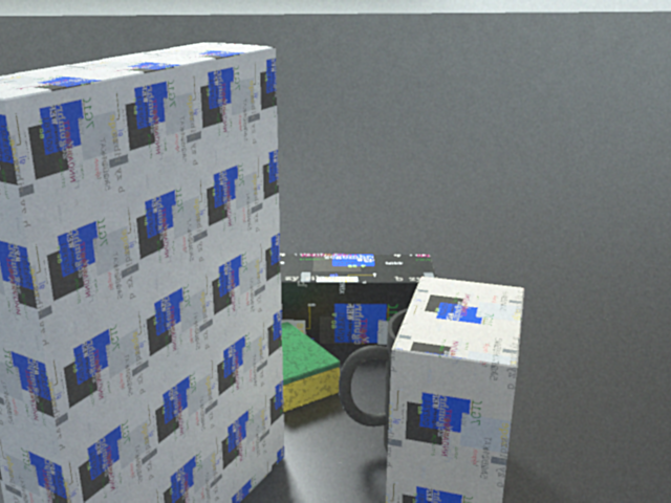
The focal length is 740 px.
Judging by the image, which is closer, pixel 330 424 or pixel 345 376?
pixel 345 376

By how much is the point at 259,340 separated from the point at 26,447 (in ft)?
0.575

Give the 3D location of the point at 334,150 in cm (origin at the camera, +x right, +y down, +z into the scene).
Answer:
(-0.1, -20.0, 146.9)

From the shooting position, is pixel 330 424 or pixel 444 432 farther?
pixel 330 424

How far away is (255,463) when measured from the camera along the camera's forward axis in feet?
1.753

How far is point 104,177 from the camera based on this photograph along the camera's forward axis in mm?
351

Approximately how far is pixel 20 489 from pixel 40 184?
17.6cm

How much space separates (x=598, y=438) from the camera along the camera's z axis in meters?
0.603

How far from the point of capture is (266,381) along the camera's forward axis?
20.75 inches

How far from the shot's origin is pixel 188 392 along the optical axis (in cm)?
44.5

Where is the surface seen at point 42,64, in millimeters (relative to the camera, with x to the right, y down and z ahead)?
(-1046, -668, 2615)

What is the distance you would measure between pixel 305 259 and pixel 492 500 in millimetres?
385

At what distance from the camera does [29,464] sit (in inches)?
14.82

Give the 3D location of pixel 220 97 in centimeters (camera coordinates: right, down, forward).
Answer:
(-6.5, -8.7, 42.0)

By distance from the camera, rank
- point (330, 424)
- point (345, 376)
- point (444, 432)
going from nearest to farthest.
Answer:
point (444, 432)
point (345, 376)
point (330, 424)

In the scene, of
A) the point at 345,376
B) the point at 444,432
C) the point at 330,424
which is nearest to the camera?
the point at 444,432

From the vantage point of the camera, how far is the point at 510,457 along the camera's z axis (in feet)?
1.898

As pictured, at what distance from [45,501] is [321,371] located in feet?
0.961

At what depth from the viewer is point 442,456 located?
42.4 cm

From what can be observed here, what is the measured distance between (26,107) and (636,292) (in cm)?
73.6

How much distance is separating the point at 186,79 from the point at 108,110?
5.8cm

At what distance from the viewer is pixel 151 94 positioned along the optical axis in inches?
14.54
